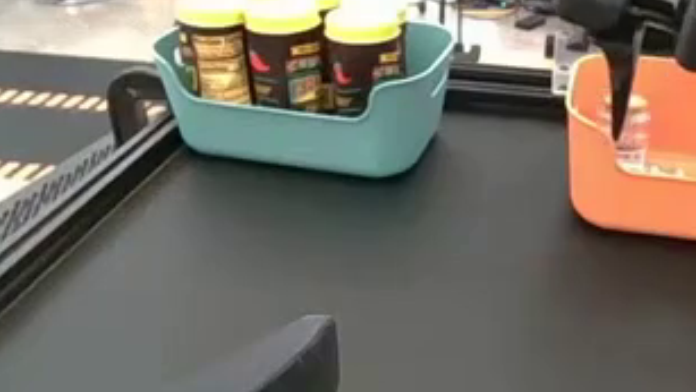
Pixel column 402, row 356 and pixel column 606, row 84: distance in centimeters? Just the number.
26.9
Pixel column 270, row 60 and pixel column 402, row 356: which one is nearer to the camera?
pixel column 402, row 356
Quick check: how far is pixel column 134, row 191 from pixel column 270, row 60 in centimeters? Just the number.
13.0
